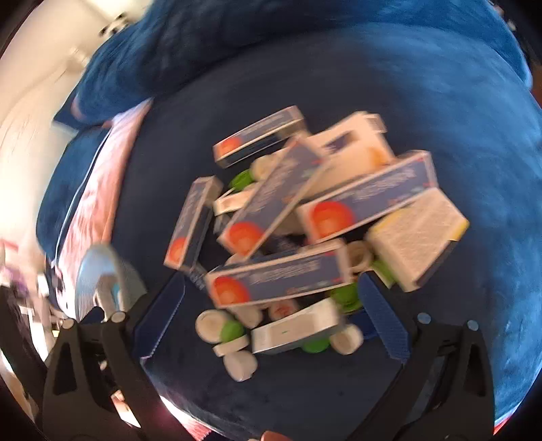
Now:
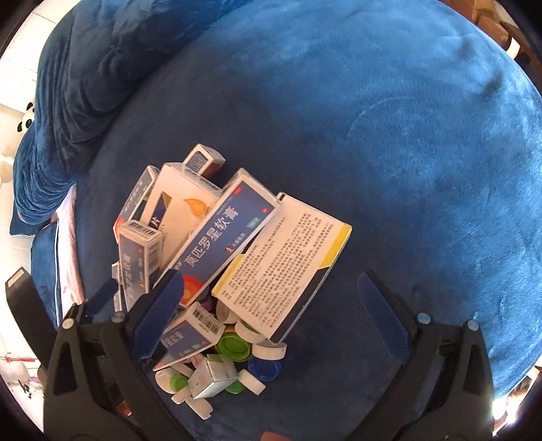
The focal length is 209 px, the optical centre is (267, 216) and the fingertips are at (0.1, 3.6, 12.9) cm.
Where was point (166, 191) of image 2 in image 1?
[357, 131]
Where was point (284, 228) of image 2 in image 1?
[433, 204]
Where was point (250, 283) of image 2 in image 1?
[406, 232]
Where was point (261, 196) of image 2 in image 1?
[426, 173]
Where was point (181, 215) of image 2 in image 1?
[359, 157]
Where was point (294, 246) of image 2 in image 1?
[437, 218]
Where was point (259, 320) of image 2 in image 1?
[409, 263]
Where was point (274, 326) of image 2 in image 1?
[417, 272]
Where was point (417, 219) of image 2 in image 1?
[496, 238]
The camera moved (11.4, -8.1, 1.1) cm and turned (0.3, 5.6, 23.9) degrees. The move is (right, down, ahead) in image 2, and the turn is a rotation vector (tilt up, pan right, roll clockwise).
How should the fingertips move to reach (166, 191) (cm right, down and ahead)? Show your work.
Same point in image 1: (357, 131)
Lens distortion: too large to triangulate
Depth: about 17.0 cm
Right of the camera: about -9.1 cm
Down from the camera: about -2.2 cm
From the fingertips = (right, down, depth) - fingertips = (-9.1, -2.2, 17.0) - (0.1, 3.6, 12.9) = (-9.2, -5.8, 4.1) cm
Is that point where the fingertips would close? no
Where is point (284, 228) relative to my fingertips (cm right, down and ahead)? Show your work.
Same point in image 1: (433, 204)
Lens distortion: too large to triangulate
Depth: about 15.8 cm
Right of the camera = (x - centre x) * depth / focal length = (284 - 267) * 15.8 / 209 = 1.3 cm
Down from the camera = (y - centre y) * depth / focal length = (228 - 216) * 15.8 / 209 = 0.9 cm
From the fingertips = (right, down, depth) - fingertips = (1.3, 0.9, 15.8) - (0.1, 3.6, 12.9) = (1.2, -2.7, 2.9) cm
Is that point where the fingertips would close? no
